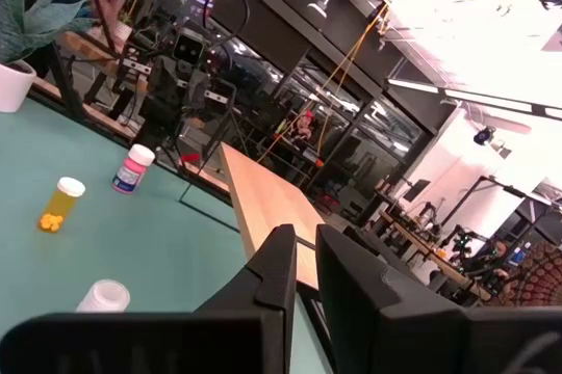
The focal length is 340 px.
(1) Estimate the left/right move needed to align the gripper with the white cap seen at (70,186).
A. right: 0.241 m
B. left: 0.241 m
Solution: B. left: 0.241 m
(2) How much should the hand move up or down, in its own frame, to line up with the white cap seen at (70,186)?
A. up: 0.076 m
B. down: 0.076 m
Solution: B. down: 0.076 m
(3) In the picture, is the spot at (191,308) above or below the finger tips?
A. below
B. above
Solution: A. below
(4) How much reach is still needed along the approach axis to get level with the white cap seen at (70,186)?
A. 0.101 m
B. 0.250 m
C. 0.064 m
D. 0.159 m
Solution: B. 0.250 m
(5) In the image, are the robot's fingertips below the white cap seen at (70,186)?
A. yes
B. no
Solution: A. yes
